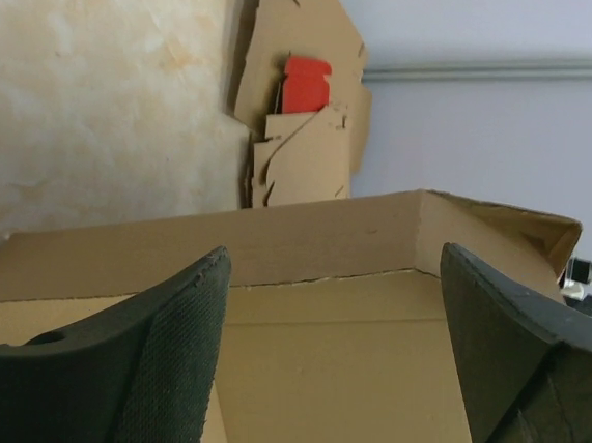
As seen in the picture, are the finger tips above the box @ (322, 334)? Yes
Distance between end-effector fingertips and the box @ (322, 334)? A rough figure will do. Around 5 centimeters
